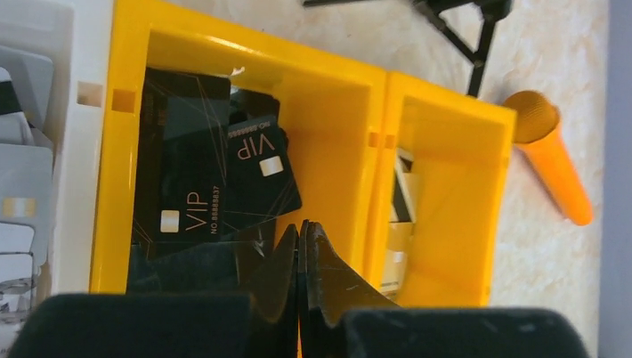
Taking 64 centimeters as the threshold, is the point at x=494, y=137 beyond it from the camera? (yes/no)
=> No.
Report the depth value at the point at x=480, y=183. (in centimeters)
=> ~26.6 centimeters.
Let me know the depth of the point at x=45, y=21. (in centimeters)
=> ~13.3 centimeters.
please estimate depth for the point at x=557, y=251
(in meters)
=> ~0.496 meters.
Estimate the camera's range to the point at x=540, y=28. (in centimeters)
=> ~40.9 centimeters.
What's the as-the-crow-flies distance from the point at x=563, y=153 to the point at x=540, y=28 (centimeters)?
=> ~13.6 centimeters.
